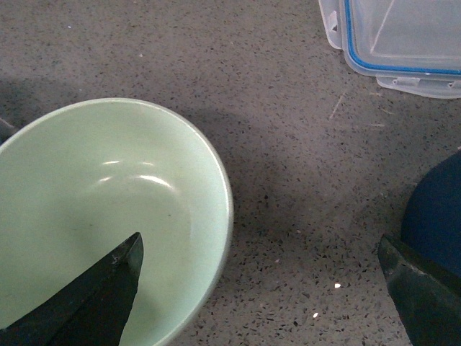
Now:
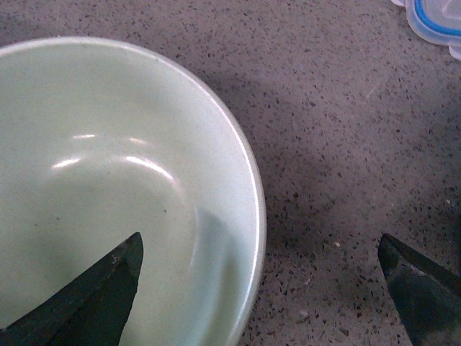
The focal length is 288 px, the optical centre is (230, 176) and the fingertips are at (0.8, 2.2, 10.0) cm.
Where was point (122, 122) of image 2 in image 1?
[137, 151]
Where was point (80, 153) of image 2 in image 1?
[106, 175]
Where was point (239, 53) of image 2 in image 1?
[218, 93]
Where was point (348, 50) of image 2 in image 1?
[301, 85]
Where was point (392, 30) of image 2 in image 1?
[335, 67]
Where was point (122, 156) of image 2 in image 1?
[137, 175]
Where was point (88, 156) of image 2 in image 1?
[112, 177]
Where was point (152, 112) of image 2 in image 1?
[157, 144]
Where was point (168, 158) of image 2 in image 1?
[170, 175]
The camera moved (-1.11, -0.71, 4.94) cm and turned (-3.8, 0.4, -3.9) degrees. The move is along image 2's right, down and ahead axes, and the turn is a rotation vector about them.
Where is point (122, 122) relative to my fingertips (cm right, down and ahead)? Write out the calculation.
Same point in image 1: (137, 151)
Lens distortion: small, but the shift is too small to rely on once the turn is undone
Depth by eye ~ 12.9 cm
Right of the camera = (x - centre x) * depth / focal length = (122 - 230) * 12.9 / 288 = -4.8 cm
Down from the camera = (y - centre y) * depth / focal length = (122 - 176) * 12.9 / 288 = -2.4 cm
Offset = (right, down, depth) - fingertips = (-4.8, -2.4, 12.9) - (0.8, 2.2, 10.0) = (-5.6, -4.6, 2.9) cm
Between the fingers? no
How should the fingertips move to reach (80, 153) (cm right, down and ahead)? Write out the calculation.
Same point in image 1: (106, 175)
Lens distortion: small
With the camera's turn undone = (106, 175) rotated by (3.8, -0.4, 3.9) degrees = (104, 147)
Disparity in x = 104 - 80 = 24 px
Pixels from centre = 104 - 230 = -126 px
Depth = (focal length * move right - pixels from centre * move ahead) / disparity = (288 * (-1.11) - (-126) * 4.94) / 24 = (-319.68 - (-622.44)) / 24 = 302.76 / 24 = 12.6 cm
Right of the camera = (x - centre x) * depth / focal length = (80 - 230) * 12.6 / 288 = -6.6 cm
Down from the camera = (y - centre y) * depth / focal length = (153 - 176) * 12.6 / 288 = -1.0 cm
Offset = (right, down, depth) - fingertips = (-6.6, -1.0, 12.6) - (0.8, 2.2, 10.0) = (-7.4, -3.2, 2.6) cm
Between the fingers? no
